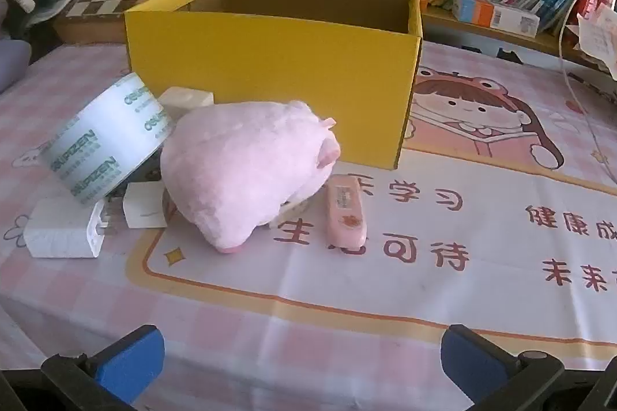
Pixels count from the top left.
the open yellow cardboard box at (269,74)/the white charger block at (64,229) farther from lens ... the open yellow cardboard box
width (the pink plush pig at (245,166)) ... 10.3 centimetres
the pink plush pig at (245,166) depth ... 23.3 centimetres
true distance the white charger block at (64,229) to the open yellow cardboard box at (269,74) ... 19.0 centimetres
